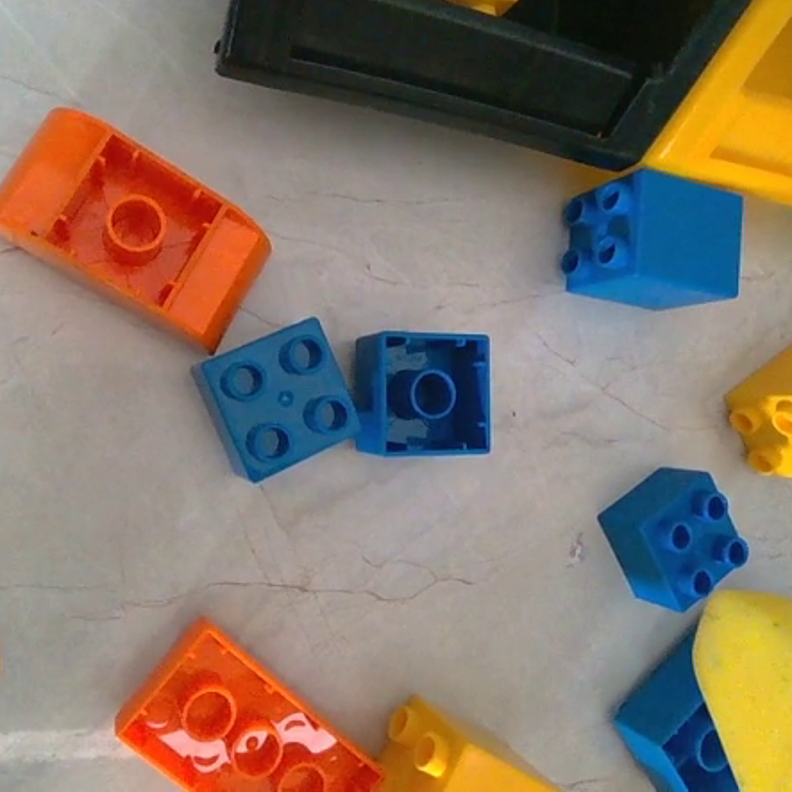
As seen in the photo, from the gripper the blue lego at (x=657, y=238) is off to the right.
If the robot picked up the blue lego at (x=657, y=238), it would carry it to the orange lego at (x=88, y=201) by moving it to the left in the frame.
